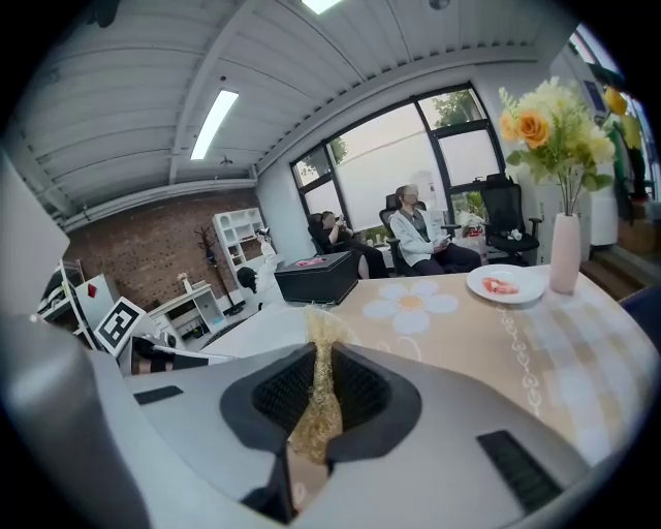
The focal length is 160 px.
> Say the depth of pixel (365,156).
In this image, the depth of pixel (365,156) is roughly 2.24m.
> Can you tell if pixel (293,273) is more than 0.5m away from the camera?
No.
> What's the z-distance of pixel (349,185) from the camera?
Looking through the camera, pixel (349,185) is about 2.58m away.
> What's the range from the camera to pixel (193,191)?
Measured from the camera, pixel (193,191) is 2.27m away.
> How far is pixel (202,169) from me, looking through this camera?
The image puts pixel (202,169) at a depth of 2.25m.
